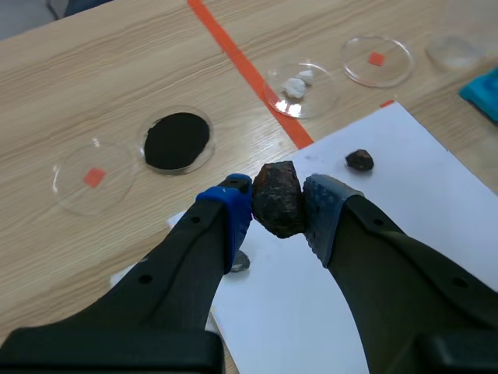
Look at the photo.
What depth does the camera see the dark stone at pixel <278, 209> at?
Somewhere near 13.8 cm.
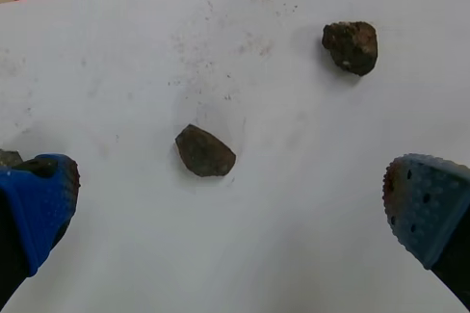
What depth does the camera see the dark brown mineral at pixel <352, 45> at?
Somewhere near 16.4 cm.
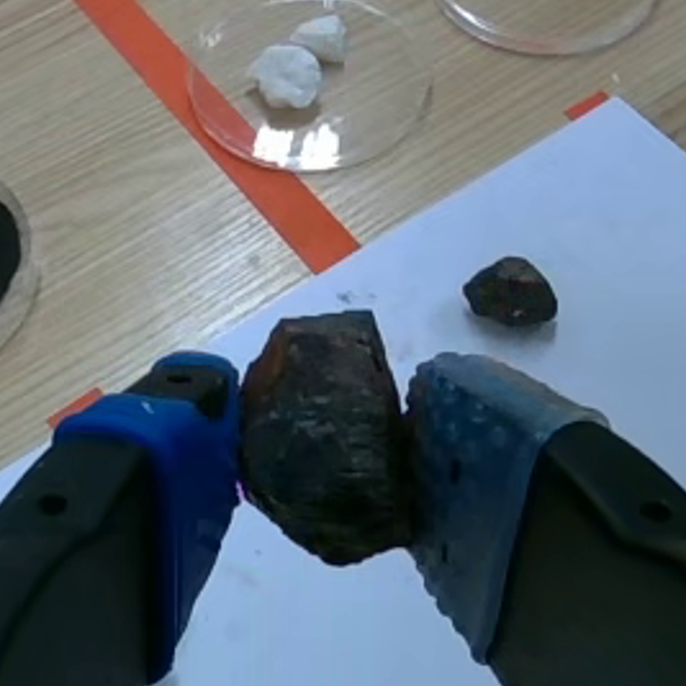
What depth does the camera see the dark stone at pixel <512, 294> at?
Somewhere near 31.7 cm.
